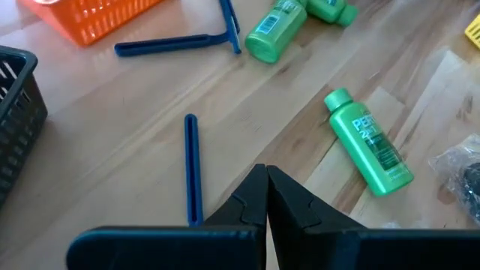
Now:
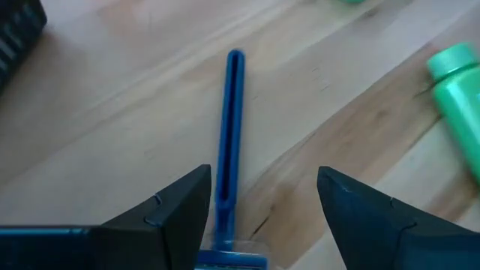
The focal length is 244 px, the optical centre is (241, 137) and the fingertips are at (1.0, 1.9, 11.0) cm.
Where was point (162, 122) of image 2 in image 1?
[143, 174]
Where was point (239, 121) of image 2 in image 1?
[198, 165]
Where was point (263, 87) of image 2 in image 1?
[213, 136]
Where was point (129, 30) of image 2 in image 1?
[109, 109]
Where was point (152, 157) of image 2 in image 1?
[140, 200]
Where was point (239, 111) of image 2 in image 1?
[197, 158]
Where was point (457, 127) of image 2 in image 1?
[346, 145]
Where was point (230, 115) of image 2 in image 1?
[191, 160]
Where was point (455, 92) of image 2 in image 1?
[340, 121]
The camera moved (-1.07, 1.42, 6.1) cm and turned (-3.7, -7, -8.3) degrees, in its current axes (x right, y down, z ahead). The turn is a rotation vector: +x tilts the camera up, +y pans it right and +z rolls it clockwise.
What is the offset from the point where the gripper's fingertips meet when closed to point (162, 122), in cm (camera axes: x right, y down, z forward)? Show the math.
Same point in image 1: (143, 174)
Lens distortion: small
With the camera's turn undone = (143, 174) rotated by (3.7, 7, 8.3) degrees = (174, 145)
Parallax in y = 145 - 122 = 23 px
Pixels from centre = 145 - 137 = 8 px
Depth = (focal length · move down - pixels from centre · move ahead) / parallax = (244 · 1.42 - 8 · 6.1) / 23 = (346.48 - 48.8) / 23 = 297.68 / 23 = 12.9 cm
Right of the camera = (x - centre x) · depth / focal length = (162 - 241) · 12.9 / 244 = -4.2 cm
Down from the camera = (y - centre y) · depth / focal length = (122 - 137) · 12.9 / 244 = -0.8 cm
Offset = (right, down, depth) - fingertips = (-4.2, -0.8, 12.9) - (1.0, 1.9, 11.0) = (-5.2, -2.7, 1.9) cm
Would closing now pinch that exact spot? no
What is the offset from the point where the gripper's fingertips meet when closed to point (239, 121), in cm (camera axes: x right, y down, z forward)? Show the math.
Same point in image 1: (198, 165)
Lens distortion: small
With the camera's turn undone = (198, 165) rotated by (3.7, 7, 8.3) degrees = (226, 145)
Parallax in y = 145 - 121 = 24 px
Pixels from centre = 145 - 137 = 8 px
Depth = (focal length · move down - pixels from centre · move ahead) / parallax = (244 · 1.42 - 8 · 6.1) / 24 = (346.48 - 48.8) / 24 = 297.68 / 24 = 12.4 cm
Right of the camera = (x - centre x) · depth / focal length = (239 - 241) · 12.4 / 244 = -0.1 cm
Down from the camera = (y - centre y) · depth / focal length = (121 - 137) · 12.4 / 244 = -0.8 cm
Offset = (right, down, depth) - fingertips = (-0.1, -0.8, 12.4) - (1.0, 1.9, 11.0) = (-1.1, -2.7, 1.4) cm
Would closing now pinch that exact spot? no
